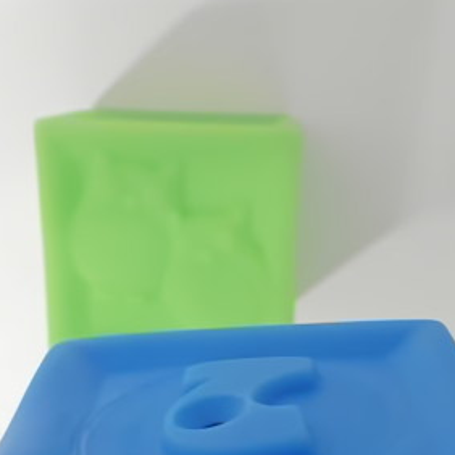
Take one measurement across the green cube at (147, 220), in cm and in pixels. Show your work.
Real size ≈ 5.4 cm
Opposite edges: (43, 228), (296, 211)
Size in pixels = √((296 − 43)² + (228 − 211)²) = 254 px
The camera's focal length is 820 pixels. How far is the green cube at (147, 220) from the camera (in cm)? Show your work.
Distance from the camera = focal length × real size / size in pixels = 820 × 5.4 / 254 = 17.4 cm
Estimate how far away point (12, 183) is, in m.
0.221
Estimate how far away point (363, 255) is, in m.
0.227
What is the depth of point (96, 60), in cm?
21.2
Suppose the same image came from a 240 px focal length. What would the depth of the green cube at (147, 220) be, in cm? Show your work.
Distance from the camera = focal length × real size / size in pixels = 240 × 5.4 / 254 = 5.1 cm
